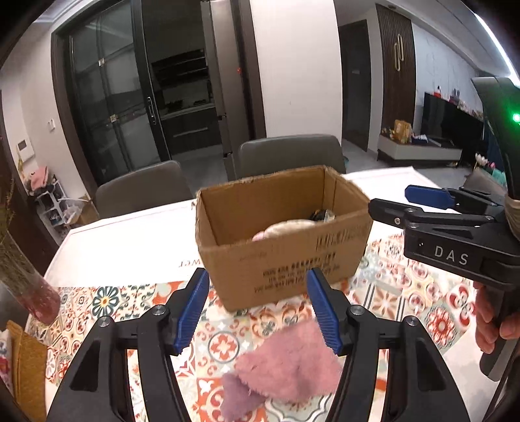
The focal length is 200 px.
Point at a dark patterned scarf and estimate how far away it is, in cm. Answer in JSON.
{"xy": [321, 215], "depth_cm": 32.7}
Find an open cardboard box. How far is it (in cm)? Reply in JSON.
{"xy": [286, 260], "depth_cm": 23.9}
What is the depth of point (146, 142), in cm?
125.8
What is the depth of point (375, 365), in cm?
4.7
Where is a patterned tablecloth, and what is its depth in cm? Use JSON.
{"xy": [406, 285], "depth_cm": 28.2}
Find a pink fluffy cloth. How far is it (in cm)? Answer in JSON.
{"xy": [286, 366], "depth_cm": 19.7}
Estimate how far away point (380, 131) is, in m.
2.093
